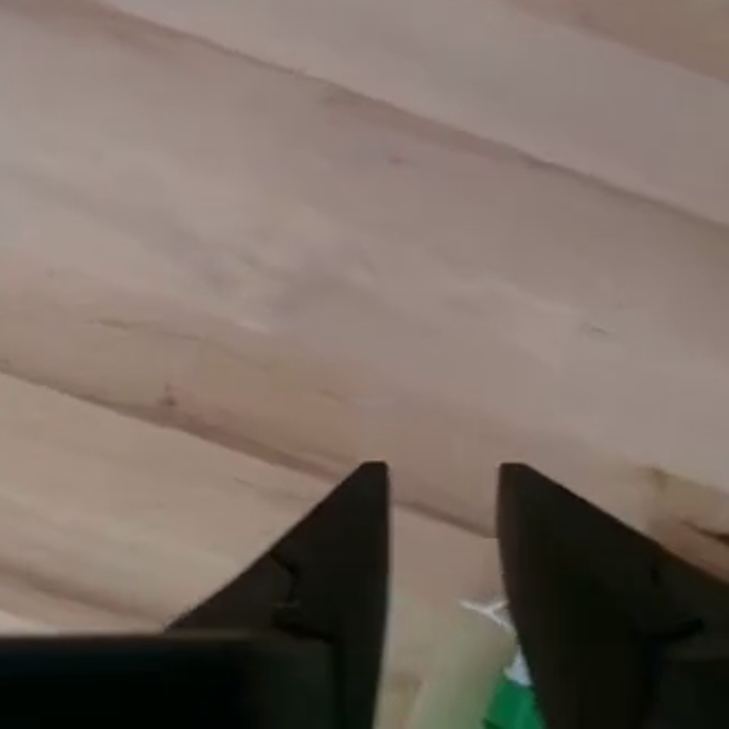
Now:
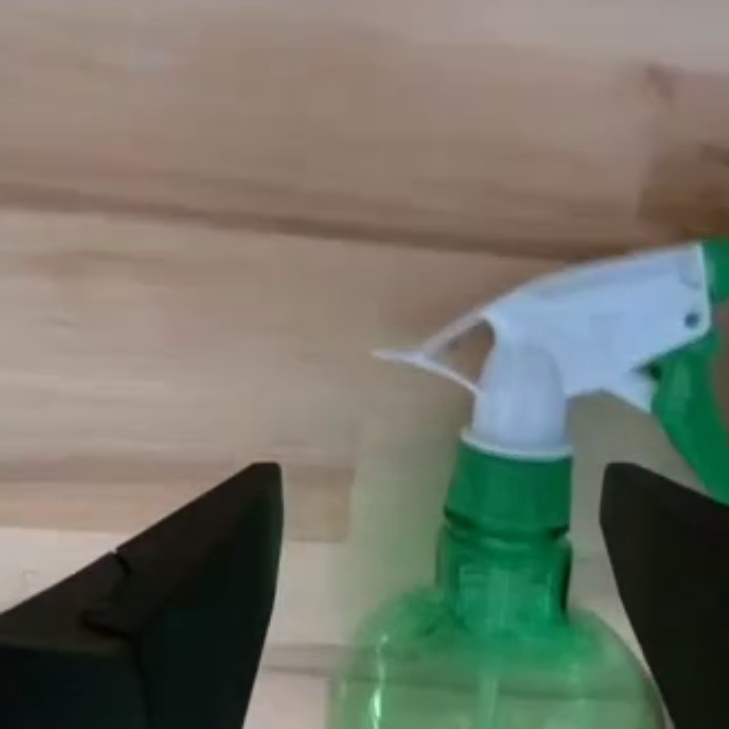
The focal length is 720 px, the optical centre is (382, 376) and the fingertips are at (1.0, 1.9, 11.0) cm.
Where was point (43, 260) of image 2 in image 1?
[270, 494]
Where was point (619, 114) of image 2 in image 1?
[631, 490]
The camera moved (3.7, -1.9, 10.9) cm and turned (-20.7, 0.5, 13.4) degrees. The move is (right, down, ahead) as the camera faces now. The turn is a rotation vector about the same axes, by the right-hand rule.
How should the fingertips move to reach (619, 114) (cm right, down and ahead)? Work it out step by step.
Same point in image 1: (631, 490)
Lens distortion: too large to triangulate
Estimated depth ≈ 16.3 cm
Right of the camera = (x − centre x) × depth / focal length = (619 − 382) × 16.3 / 720 = 5.4 cm
Down from the camera = (y − centre y) × depth / focal length = (114 − 376) × 16.3 / 720 = -5.9 cm
From the fingertips = (right, down, depth) − fingertips = (5.4, -5.9, 16.3) − (1.0, 1.9, 11.0) = (4.4, -7.8, 5.3) cm
Between the fingers? no
